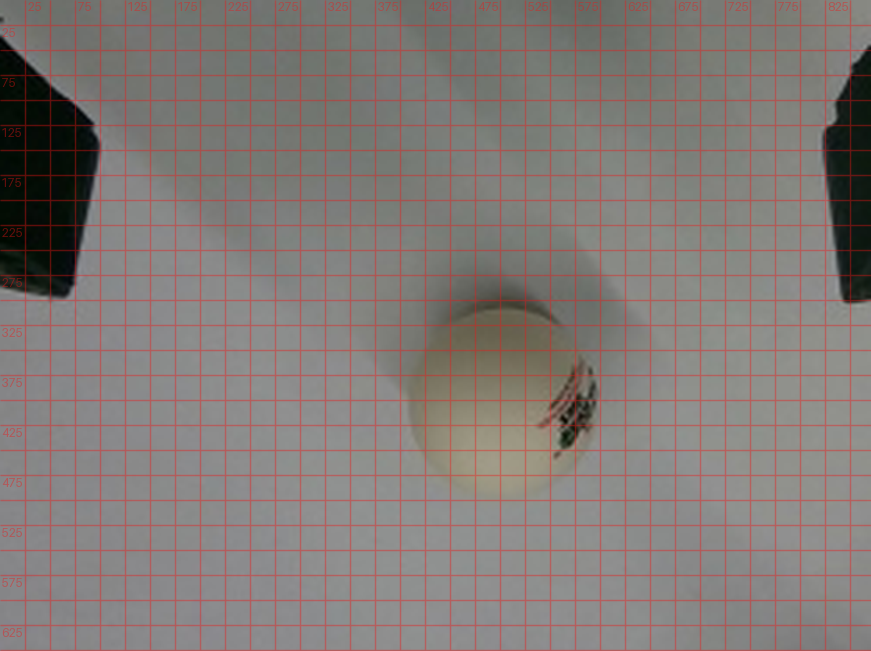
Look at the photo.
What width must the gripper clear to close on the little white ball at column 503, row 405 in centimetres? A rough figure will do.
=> 4 cm
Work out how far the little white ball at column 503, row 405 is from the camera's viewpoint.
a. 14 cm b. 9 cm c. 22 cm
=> a
